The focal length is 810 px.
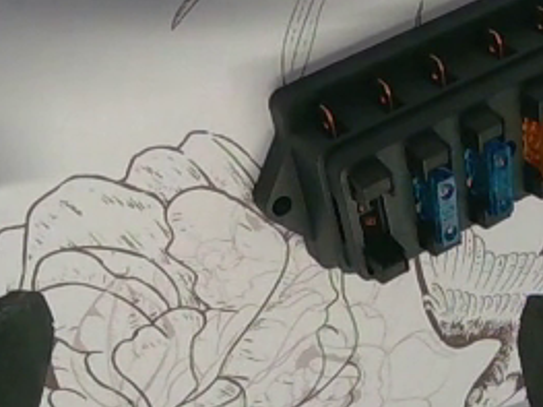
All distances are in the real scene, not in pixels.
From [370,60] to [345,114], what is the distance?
16mm

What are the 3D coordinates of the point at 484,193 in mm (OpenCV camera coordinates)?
(51, -2, 191)

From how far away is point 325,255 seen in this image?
0.207 m

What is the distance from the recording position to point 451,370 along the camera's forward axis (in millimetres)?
276

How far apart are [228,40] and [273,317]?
8.3 centimetres

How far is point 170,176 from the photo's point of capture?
0.625ft

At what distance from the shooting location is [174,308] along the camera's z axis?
210 millimetres

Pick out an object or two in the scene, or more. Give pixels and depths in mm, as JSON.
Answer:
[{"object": "fuse box", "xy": [477, 147], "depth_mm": 183}]

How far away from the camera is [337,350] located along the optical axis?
24.5 centimetres

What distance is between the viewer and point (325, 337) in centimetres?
24.0

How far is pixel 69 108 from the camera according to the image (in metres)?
0.172

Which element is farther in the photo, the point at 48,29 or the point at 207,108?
the point at 207,108

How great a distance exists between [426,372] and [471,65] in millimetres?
118

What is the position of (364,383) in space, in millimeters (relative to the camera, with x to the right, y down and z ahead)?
(30, 58, 258)

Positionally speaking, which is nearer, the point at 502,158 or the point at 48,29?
the point at 48,29

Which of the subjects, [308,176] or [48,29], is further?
[308,176]

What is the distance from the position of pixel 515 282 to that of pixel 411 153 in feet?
0.358

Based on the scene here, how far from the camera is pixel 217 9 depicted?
0.176 metres
